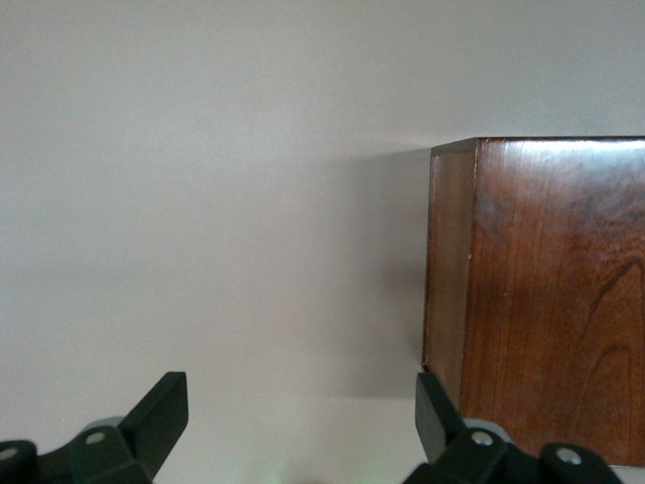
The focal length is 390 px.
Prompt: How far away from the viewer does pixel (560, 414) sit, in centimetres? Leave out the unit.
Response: 40.8

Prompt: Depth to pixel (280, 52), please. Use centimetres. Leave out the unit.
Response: 55.5

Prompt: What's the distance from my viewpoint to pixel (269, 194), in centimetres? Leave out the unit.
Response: 59.6

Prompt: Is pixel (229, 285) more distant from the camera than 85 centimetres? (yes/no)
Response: No.

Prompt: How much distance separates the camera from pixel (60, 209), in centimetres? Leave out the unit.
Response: 62.2

